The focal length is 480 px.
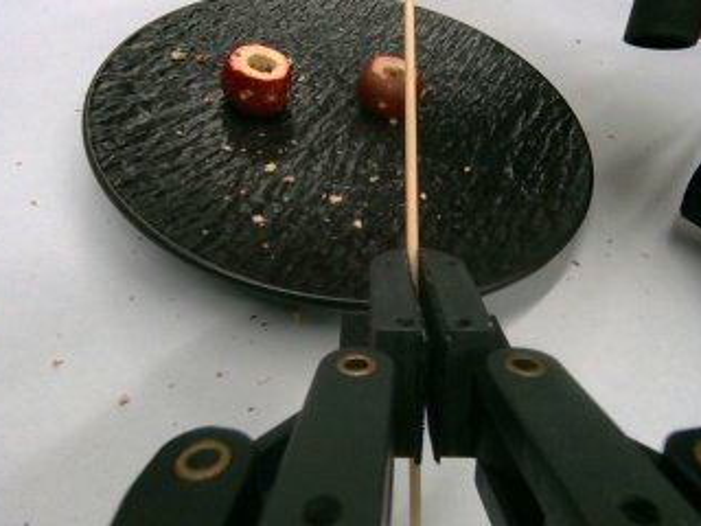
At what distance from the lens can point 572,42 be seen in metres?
0.317

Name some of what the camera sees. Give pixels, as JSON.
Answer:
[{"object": "wooden skewer", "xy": [410, 132]}]

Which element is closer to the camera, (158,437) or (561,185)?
(158,437)

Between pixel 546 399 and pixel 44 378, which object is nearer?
pixel 546 399

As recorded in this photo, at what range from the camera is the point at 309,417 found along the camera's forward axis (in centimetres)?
6.0

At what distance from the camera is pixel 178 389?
0.465 feet

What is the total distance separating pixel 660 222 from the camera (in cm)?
21.4

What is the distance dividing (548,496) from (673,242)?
0.663 feet

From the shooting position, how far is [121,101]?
0.188 metres

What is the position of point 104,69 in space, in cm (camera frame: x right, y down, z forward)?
(-10.0, -7.9, 19.4)

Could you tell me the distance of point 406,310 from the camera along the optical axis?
8.2 centimetres

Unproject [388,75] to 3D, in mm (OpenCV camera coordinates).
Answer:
(18, -86, 217)

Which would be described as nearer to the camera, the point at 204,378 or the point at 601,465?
the point at 601,465

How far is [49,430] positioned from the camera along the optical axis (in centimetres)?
13.1

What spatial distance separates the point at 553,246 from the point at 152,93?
170 mm

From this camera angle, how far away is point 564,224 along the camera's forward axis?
17.4 centimetres

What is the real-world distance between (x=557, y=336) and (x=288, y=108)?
0.149m

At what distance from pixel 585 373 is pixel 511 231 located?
0.056 meters
